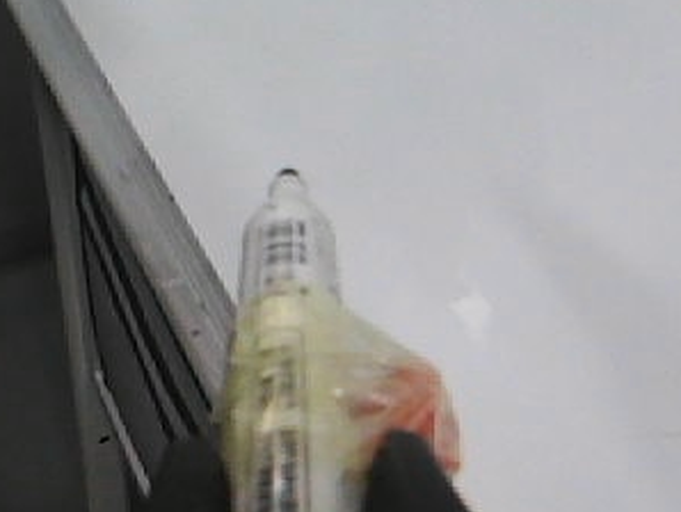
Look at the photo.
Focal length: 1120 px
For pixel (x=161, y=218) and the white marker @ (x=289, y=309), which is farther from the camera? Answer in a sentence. Looking at pixel (x=161, y=218) and the white marker @ (x=289, y=309), the one further back is pixel (x=161, y=218).
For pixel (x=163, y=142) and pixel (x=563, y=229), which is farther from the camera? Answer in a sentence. Looking at pixel (x=163, y=142) and pixel (x=563, y=229), the one further back is pixel (x=163, y=142).
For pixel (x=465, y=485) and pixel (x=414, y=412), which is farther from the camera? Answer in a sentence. Looking at pixel (x=465, y=485) and pixel (x=414, y=412), the one further back is pixel (x=465, y=485).
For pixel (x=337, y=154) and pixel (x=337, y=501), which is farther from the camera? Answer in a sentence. Looking at pixel (x=337, y=154) and pixel (x=337, y=501), the one further back is pixel (x=337, y=154).
